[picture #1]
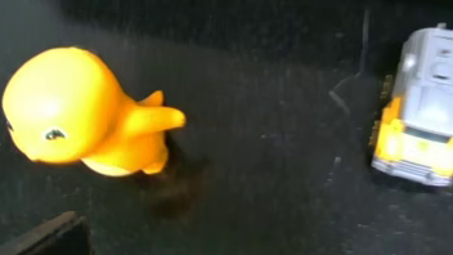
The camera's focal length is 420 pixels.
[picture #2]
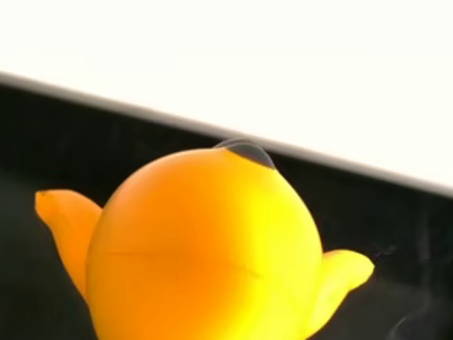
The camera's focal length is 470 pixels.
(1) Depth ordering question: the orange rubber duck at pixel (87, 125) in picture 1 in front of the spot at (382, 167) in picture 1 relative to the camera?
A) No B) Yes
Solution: B)
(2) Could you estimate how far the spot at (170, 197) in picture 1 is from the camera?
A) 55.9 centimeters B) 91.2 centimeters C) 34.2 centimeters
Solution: C)
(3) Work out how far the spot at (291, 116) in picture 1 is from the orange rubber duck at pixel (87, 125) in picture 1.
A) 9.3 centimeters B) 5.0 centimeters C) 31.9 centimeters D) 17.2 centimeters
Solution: D)
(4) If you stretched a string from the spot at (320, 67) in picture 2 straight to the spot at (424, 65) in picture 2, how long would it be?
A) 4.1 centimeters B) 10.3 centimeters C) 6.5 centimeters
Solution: C)
